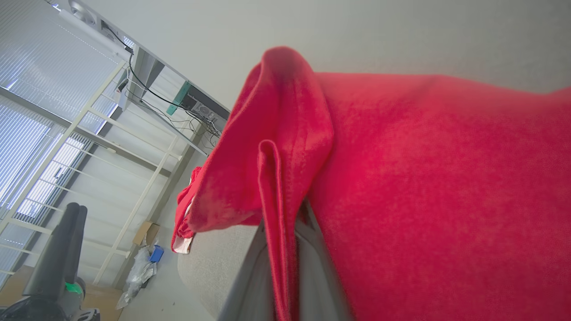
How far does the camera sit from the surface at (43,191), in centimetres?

It's about 182.6 centimetres away.

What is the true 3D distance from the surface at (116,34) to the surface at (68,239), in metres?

1.356 metres

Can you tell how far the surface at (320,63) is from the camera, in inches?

Roughly 13.9 inches.

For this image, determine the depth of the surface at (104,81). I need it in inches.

The depth is 77.5 inches.

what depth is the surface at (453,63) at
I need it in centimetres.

The camera is 16.0 centimetres from the surface at (453,63).

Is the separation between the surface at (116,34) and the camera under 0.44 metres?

No

